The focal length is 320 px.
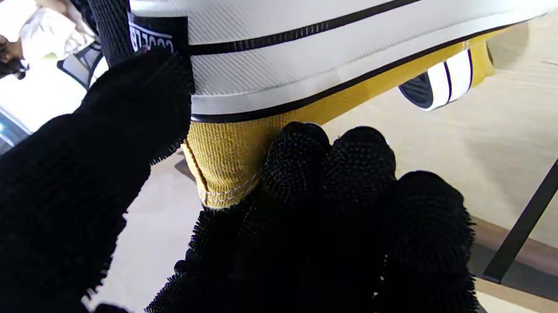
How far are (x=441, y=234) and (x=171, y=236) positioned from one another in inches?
26.39

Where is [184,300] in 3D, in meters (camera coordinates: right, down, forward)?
(-0.033, 0.050, 0.108)

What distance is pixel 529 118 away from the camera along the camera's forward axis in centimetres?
33.1

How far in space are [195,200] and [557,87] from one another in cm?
64.2

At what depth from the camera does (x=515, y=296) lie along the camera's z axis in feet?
0.852

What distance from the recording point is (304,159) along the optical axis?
0.110 metres

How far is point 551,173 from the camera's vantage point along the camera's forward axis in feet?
1.077

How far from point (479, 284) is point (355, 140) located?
0.840 ft

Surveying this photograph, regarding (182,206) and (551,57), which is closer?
(551,57)

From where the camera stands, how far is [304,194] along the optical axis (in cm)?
10.9

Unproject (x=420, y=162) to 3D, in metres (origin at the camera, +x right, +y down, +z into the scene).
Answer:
(0.204, 0.009, 0.499)

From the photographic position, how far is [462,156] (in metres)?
0.430

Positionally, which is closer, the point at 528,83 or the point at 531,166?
the point at 528,83

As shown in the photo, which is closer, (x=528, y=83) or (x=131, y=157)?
(x=131, y=157)

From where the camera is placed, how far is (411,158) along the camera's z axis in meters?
0.508

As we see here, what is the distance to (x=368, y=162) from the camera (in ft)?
0.335

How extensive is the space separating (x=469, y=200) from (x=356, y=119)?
0.192 meters
